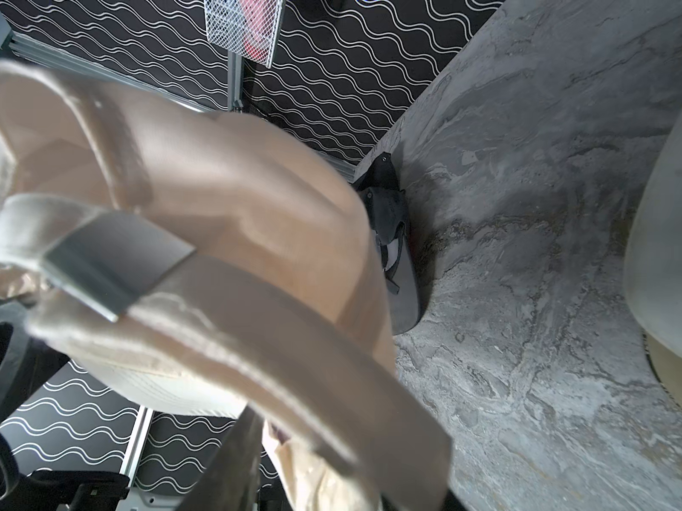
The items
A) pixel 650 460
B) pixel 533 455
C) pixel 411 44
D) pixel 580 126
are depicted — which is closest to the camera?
pixel 650 460

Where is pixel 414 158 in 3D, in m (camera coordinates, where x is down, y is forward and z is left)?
(-0.179, 0.573, -0.141)

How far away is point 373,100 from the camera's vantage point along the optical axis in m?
0.679

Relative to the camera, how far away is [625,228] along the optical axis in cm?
23.7

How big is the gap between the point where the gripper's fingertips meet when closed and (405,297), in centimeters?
36.3

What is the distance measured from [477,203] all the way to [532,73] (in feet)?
0.495

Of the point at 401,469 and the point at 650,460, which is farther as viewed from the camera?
the point at 650,460

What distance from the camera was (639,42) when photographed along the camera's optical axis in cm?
25.9

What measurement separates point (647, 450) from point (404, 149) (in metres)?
0.539

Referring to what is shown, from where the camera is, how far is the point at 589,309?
246 millimetres

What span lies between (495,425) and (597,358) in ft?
0.360

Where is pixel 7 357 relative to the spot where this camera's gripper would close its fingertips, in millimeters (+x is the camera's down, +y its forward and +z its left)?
(10, 67, 200)

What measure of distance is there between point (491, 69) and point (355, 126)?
40.0 centimetres

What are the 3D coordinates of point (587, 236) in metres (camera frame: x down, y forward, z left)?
(-0.015, 0.260, -0.209)

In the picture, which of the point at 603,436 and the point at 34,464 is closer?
the point at 603,436

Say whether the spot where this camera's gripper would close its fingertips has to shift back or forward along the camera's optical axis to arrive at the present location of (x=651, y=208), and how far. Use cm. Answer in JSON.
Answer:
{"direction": "forward", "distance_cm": 6.1}

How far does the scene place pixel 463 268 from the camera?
381 millimetres

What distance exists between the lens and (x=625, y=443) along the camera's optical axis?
0.208 m

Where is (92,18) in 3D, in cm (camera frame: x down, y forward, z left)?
(-49.1, 58.6, 55.4)

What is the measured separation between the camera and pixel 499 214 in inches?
13.74

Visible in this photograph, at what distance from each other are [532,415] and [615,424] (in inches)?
2.30

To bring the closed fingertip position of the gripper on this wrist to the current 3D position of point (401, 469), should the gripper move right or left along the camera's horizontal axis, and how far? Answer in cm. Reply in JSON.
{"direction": "right", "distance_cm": 2.0}

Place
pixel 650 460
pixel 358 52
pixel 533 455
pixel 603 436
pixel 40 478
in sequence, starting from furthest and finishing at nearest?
pixel 358 52
pixel 40 478
pixel 533 455
pixel 603 436
pixel 650 460

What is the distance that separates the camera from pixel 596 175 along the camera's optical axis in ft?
0.867

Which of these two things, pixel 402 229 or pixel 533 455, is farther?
pixel 402 229

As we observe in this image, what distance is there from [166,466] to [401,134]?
2.898 feet

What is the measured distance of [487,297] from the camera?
0.337 metres
